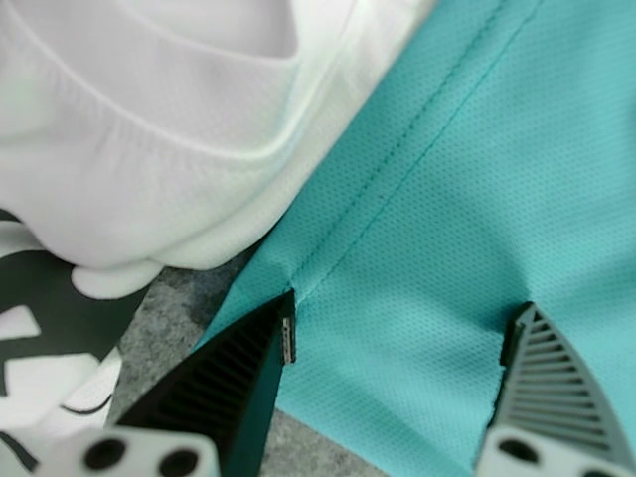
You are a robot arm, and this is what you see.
Prompt: Can you see whether the spot at pixel (442,31) or the white shirt located at (149,120) is farther from the camera?
Response: The spot at pixel (442,31)

Prompt: How far is the spot at pixel (445,306) away from the white shirt located at (149,120)?
Response: 0.09 metres

Prompt: For this photo, is the spot at pixel (400,262) or the spot at pixel (257,404) closer to the camera?
Response: The spot at pixel (257,404)

Prompt: What depth does the camera see the spot at pixel (591,144) at?
Response: 0.11 metres

